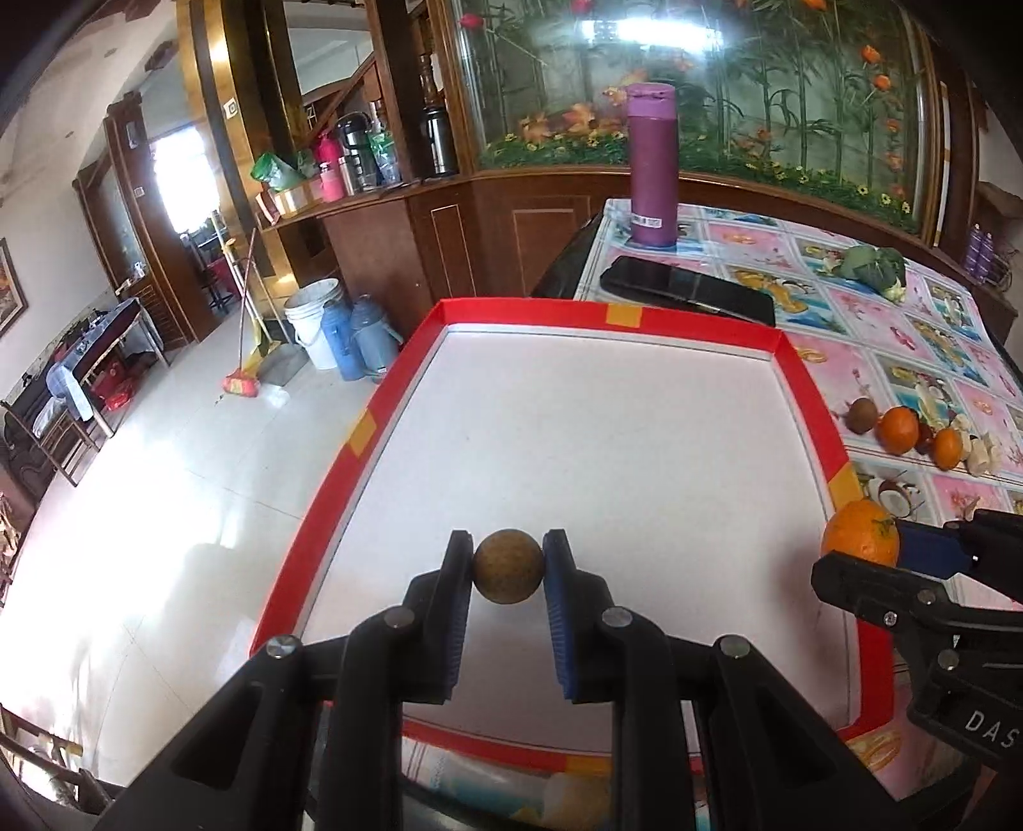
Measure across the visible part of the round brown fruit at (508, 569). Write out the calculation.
Real size ≈ 2.3 cm
Edges: (508, 528), (508, 605)
Size in pixels = 605 - 528 = 77 px
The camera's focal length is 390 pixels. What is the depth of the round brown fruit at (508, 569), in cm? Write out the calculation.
Depth = focal length × real size / size in pixels = 390 × 2.3 / 77 = 11.6 cm
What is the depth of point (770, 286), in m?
0.338
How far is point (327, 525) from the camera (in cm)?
16.7
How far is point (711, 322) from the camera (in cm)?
23.5
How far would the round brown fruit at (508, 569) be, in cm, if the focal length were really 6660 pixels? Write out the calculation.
Depth = focal length × real size / size in pixels = 6660 × 2.3 / 77 = 198.9 cm
